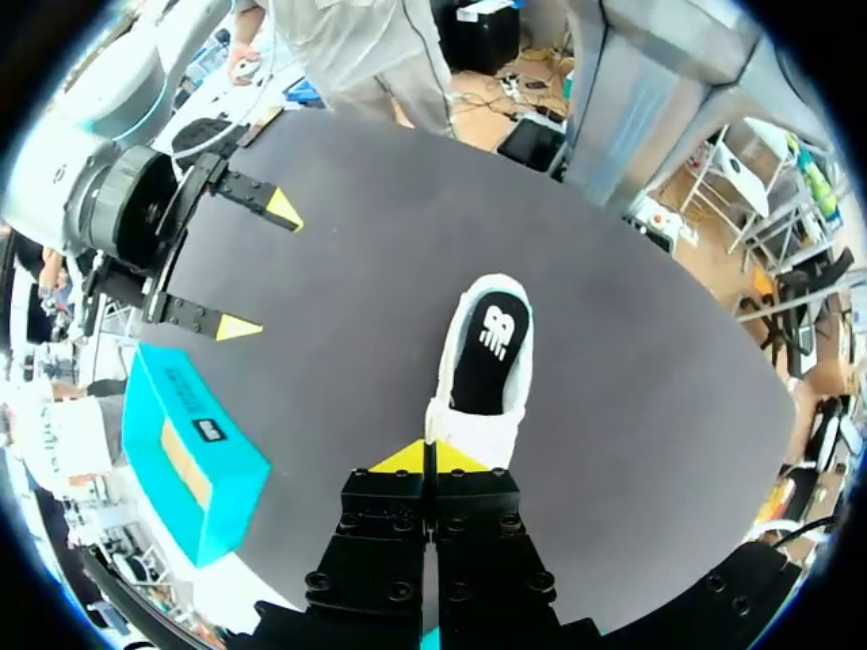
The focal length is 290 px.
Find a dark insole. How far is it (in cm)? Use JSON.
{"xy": [497, 328], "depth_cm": 27.7}
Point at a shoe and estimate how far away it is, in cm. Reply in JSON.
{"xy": [485, 362], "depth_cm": 30.3}
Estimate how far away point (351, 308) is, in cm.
41.2
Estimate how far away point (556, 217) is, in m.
0.377
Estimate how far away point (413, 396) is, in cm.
37.6
